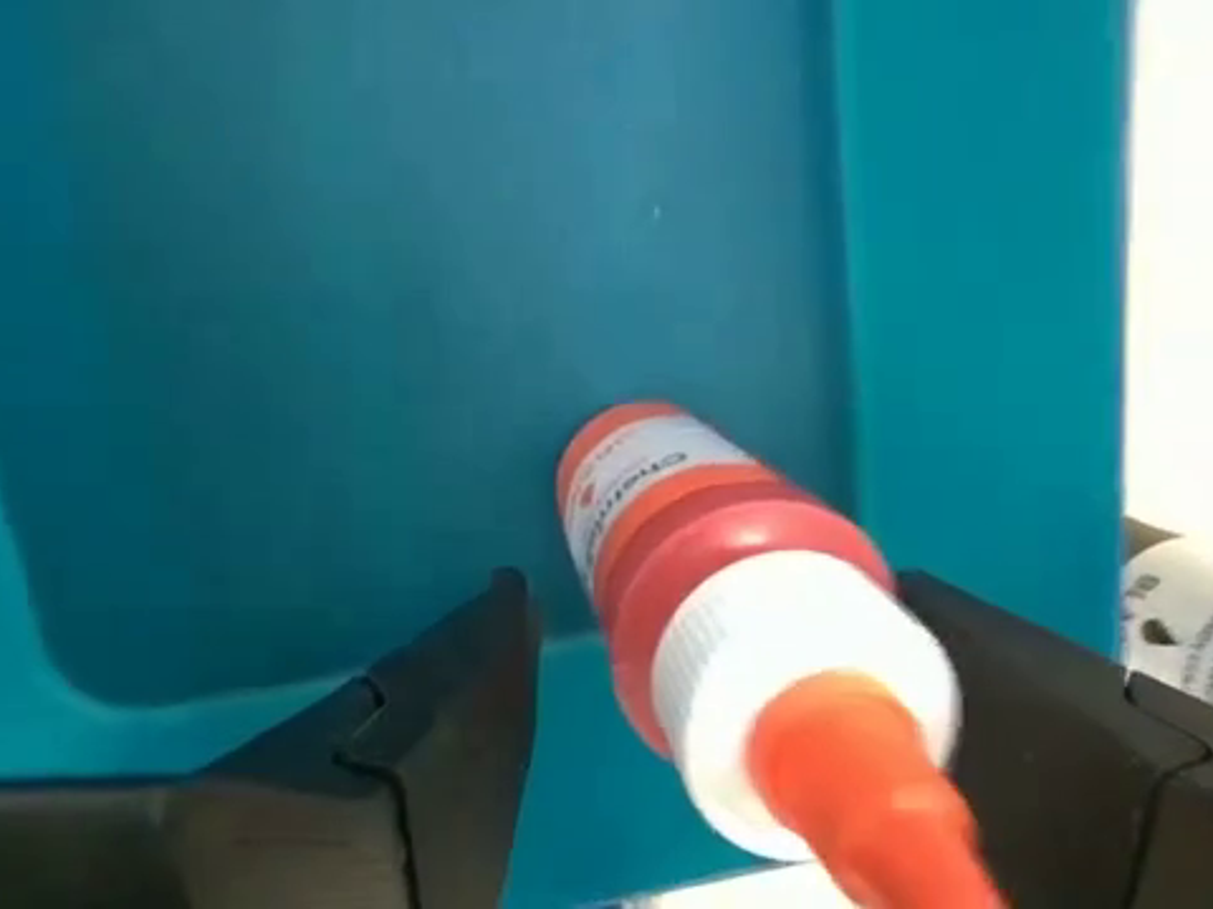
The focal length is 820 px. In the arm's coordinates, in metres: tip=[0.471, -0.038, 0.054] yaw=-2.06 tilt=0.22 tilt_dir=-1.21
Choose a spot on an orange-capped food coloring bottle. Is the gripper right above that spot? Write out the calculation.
Orange-capped food coloring bottle: pixel (782, 672)
Where the gripper would land: (717, 598)
Gap right in the image ~ -0.004 m
Gap up in the image ~ 0.007 m (measured in the arm's xy plane; from this camera angle, the point appears below the landing spot)
Image right, in the arm's axes = (cos(yaw), sin(yaw)) = (cos(-2.06), sin(-2.06)) = (-0.470, -0.883)
Image up, in the arm's axes = (-sin(yaw), cos(yaw)) = (0.883, -0.470)
Move = gap right * image right + gap up * image up = -0.004 * (-0.470, -0.883) + 0.007 * (0.883, -0.470) = (0.008, 0.000) m
Goal = tip + move = (0.471, -0.038) + (0.008, 0.000) = (0.479, -0.038) m
Length of the move = sqrt(0.008**2 + 0.000**2) = 0.008 m
Lined up (within 0.02 m)? 0.008 < 0.02, so yes
